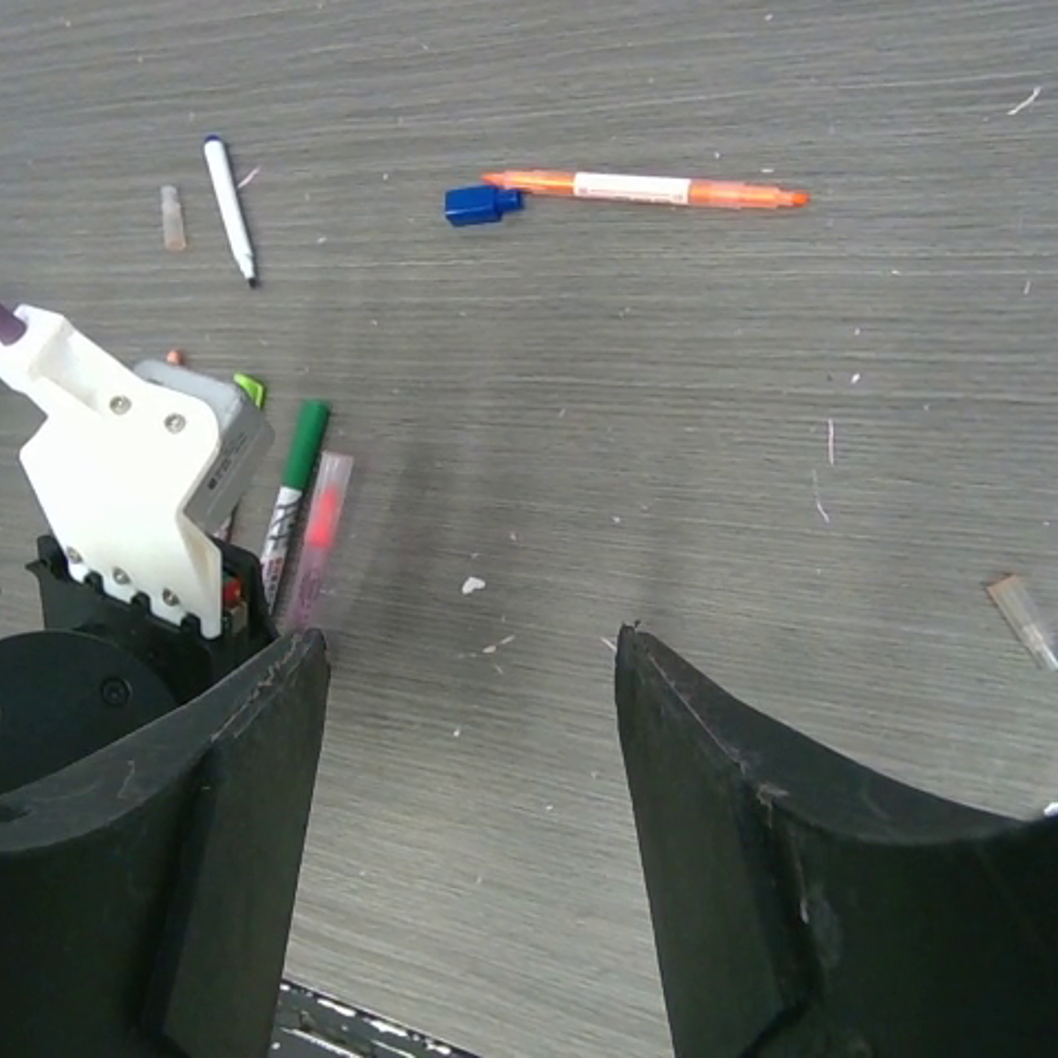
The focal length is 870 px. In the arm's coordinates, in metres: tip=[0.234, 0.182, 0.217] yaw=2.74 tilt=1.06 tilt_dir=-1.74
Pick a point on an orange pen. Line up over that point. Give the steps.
Orange pen: at (543, 181)
Where the gripper would land: (671, 651)
Offset right in the picture ≈ -0.045 m
Offset up in the picture ≈ 0.198 m
Picture right, in the arm's axes = (cos(yaw), sin(yaw)) = (cos(2.74), sin(2.74)) = (-0.920, 0.391)
Picture up, in the arm's axes = (-sin(yaw), cos(yaw)) = (-0.391, -0.920)
Move = offset right × picture right + offset up × picture up = -0.045 × (-0.920, 0.391) + 0.198 × (-0.391, -0.920) = (-0.036, -0.200) m
New position = tip + move = (0.234, 0.182) + (-0.036, -0.200) = (0.198, -0.018) m
Distance to move = √((-0.036)² + (-0.200)²) = 0.203 m
Lined up before moving (within 0.02 m)? 0.203 ≥ 0.02, so no
